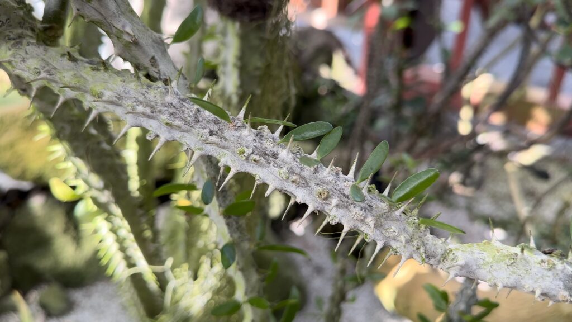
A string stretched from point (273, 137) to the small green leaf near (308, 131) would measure 1.5 centimetres.
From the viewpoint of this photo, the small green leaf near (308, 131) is 22.5 centimetres away.
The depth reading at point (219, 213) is 28.8 centimetres.
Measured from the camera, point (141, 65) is 23.1 centimetres away.
